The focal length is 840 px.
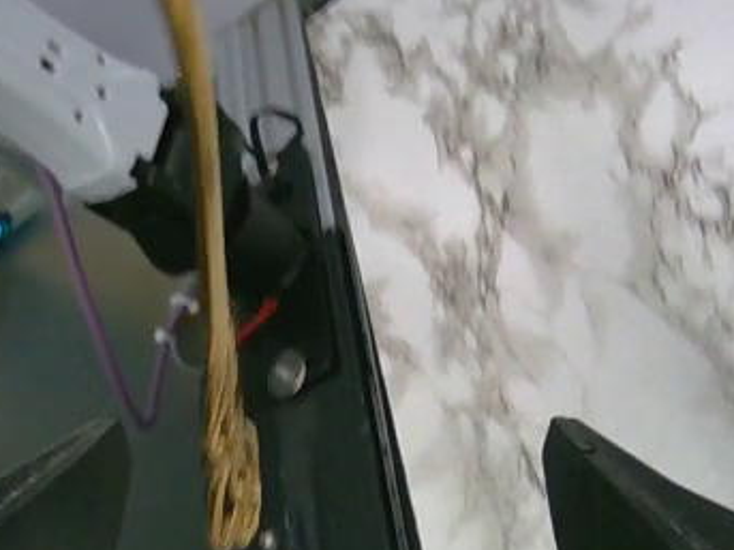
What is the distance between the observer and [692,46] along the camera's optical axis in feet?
1.476

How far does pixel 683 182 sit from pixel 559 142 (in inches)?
3.22

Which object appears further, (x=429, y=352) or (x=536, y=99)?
(x=536, y=99)

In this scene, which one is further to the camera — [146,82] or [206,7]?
[206,7]

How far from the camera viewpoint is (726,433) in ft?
1.142

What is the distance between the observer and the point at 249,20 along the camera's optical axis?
2.465 feet

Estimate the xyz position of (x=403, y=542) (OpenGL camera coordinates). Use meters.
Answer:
(0.018, -0.136, -0.419)

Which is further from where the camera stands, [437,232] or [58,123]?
[437,232]

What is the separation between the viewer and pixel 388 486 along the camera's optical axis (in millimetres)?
441

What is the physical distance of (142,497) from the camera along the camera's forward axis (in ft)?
1.806

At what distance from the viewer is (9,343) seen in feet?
2.473

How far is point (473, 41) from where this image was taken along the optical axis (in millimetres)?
558

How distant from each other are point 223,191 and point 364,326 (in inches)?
4.54

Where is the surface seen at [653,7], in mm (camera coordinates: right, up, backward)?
(160, 149, -478)

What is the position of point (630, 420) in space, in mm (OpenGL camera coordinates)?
(119, -66, -376)

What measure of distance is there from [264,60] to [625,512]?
650 millimetres

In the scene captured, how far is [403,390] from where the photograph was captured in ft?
1.519

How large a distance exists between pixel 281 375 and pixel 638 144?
0.802 ft

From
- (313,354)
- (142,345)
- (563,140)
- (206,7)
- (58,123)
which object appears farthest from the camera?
(206,7)

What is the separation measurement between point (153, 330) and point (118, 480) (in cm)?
49.9

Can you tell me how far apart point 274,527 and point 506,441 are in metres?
0.149

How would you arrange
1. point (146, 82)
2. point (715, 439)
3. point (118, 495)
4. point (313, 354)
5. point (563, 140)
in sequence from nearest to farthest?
1. point (118, 495)
2. point (715, 439)
3. point (146, 82)
4. point (563, 140)
5. point (313, 354)

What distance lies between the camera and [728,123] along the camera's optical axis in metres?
0.415
